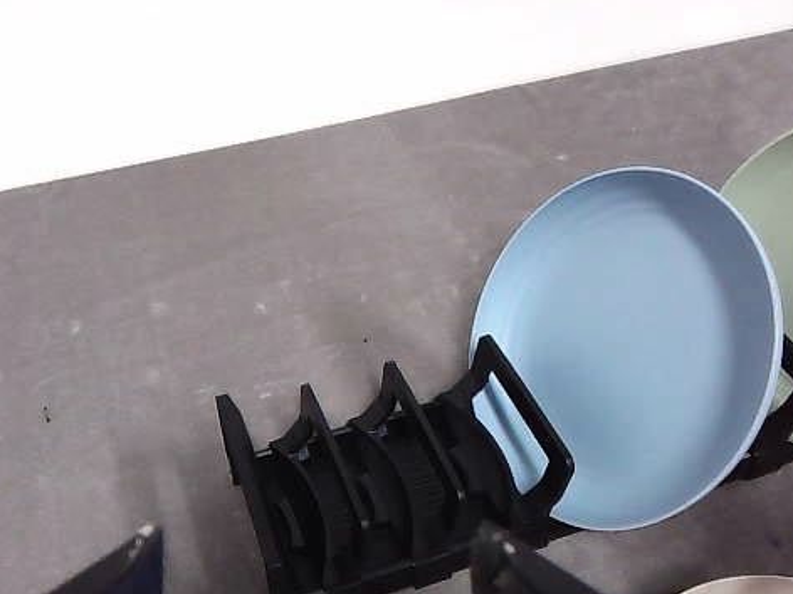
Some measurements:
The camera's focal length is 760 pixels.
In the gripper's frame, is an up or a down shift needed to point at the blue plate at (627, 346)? down
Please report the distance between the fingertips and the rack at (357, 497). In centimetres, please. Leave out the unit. 27.7
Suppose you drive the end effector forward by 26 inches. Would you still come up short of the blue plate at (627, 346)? nope
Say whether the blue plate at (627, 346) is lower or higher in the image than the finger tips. higher
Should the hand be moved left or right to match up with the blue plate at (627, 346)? right
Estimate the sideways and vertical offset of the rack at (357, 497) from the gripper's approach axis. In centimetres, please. right: 2.0, down: 12.1
